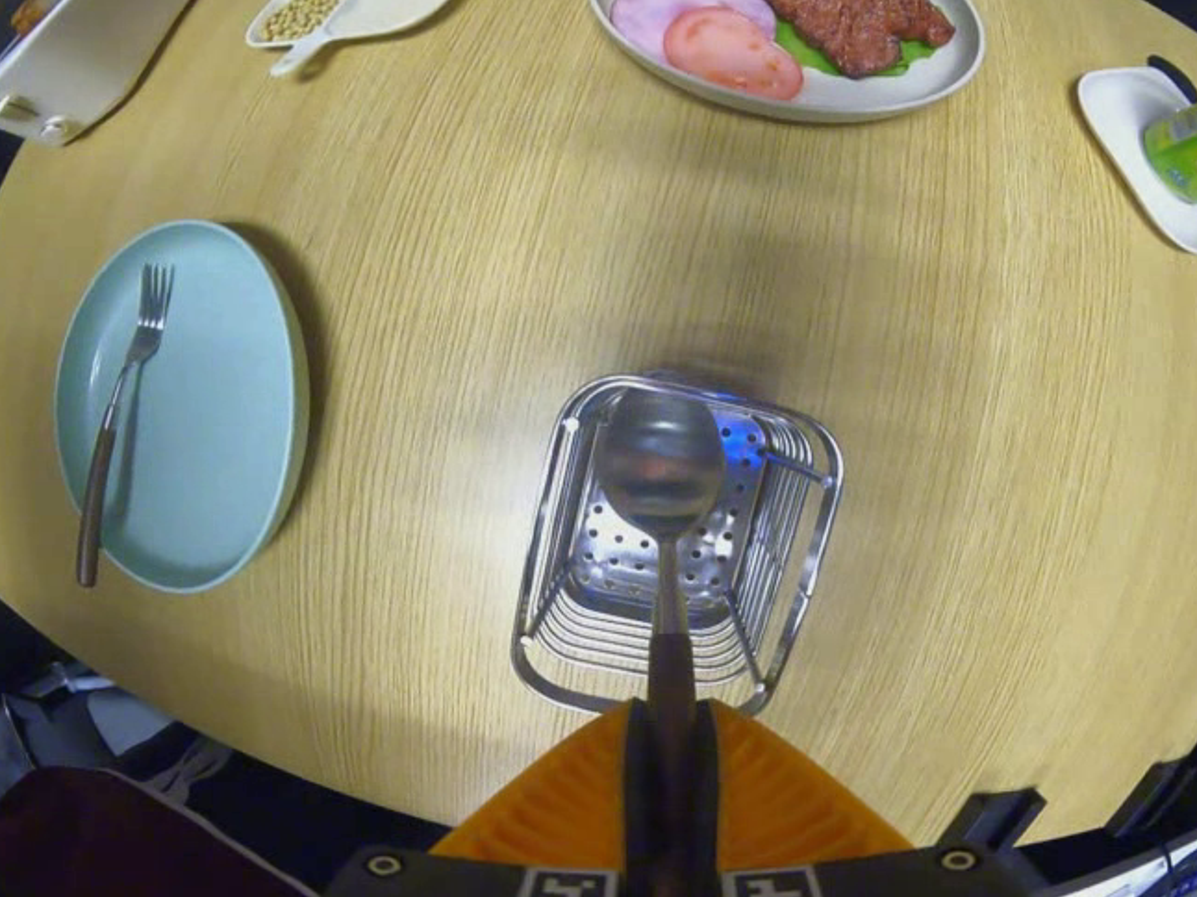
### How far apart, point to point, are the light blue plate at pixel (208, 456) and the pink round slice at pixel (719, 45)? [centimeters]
~33.7cm

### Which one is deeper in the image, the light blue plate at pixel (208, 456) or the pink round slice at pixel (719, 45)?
The light blue plate.

